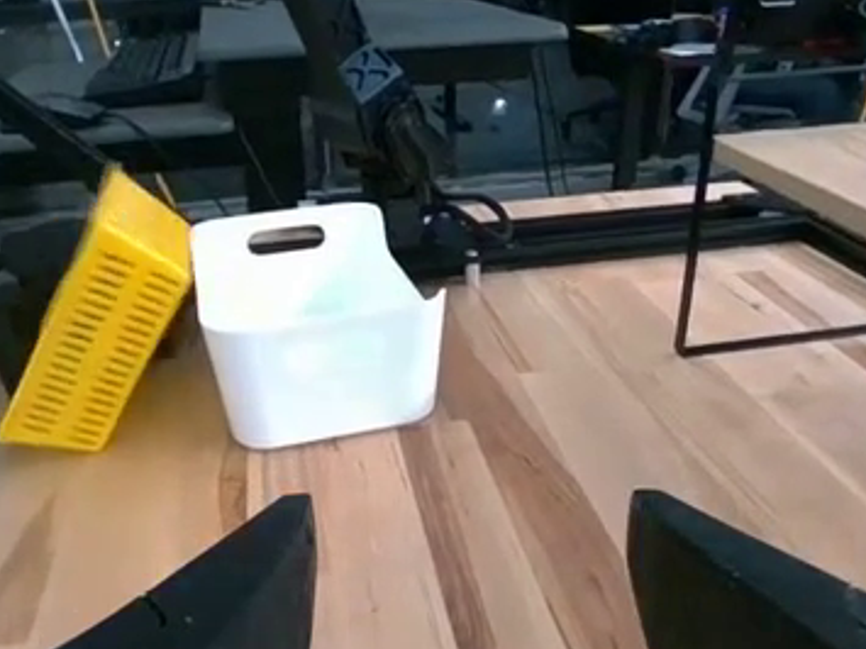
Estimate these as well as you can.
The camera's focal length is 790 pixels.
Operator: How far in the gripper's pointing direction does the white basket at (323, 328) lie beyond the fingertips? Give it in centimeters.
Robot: 30.7 cm
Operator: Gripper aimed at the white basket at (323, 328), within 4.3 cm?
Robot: Nope
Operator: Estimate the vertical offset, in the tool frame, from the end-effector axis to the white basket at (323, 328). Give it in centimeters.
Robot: Down: 6.1 cm
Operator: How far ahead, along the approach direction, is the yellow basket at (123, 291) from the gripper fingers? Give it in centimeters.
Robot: 31.2 cm
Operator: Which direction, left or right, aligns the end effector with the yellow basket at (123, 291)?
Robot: Left
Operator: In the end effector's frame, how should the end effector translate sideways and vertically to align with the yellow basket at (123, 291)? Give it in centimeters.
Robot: Left: 16.0 cm, down: 4.2 cm
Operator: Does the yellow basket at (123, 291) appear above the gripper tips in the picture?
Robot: Yep
